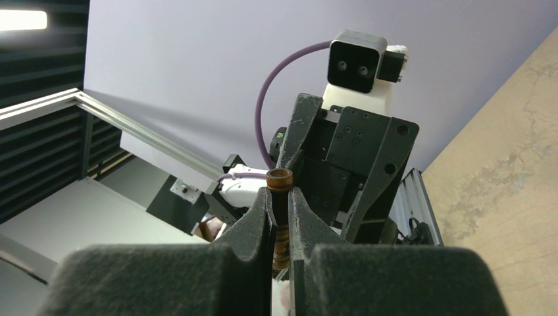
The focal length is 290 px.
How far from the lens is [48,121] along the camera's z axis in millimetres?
2532

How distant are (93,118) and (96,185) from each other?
881mm

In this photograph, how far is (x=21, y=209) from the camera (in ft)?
9.31

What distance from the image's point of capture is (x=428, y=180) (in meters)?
0.63

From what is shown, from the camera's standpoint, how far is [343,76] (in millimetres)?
241

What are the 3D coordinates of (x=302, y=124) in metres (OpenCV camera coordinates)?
(0.014, -0.031, 0.227)

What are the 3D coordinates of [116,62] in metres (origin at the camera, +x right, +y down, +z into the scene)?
(-0.453, -0.271, 0.763)

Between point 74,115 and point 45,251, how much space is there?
1.32 metres

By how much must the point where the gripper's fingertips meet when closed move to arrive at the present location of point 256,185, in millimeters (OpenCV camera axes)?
(-43, 22, 303)

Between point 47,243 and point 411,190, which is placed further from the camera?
point 47,243

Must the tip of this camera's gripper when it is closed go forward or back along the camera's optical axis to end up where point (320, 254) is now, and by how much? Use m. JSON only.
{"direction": "back", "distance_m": 0.115}

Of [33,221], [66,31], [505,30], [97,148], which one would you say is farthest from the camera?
[97,148]

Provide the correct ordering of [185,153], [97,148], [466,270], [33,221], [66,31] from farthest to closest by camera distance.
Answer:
[97,148] → [33,221] → [66,31] → [185,153] → [466,270]

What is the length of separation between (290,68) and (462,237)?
472mm

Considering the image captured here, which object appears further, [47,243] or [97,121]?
[97,121]

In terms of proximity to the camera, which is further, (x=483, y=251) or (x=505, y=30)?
(x=505, y=30)

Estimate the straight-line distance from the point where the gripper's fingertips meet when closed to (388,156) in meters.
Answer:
0.09

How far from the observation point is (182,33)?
67.7 cm

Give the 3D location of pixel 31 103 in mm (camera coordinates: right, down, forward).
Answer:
(-633, -148, 708)

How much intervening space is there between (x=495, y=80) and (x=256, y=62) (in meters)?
0.50

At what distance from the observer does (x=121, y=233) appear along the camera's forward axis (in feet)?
9.95

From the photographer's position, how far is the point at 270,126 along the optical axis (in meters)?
0.73

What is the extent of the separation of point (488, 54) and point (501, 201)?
0.31 meters

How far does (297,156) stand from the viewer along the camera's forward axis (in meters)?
0.21

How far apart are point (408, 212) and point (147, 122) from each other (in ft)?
2.44

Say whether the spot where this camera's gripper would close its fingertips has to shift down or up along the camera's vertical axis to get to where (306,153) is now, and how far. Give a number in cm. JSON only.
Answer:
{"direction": "up", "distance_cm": 2.3}

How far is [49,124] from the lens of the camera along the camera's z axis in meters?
2.53
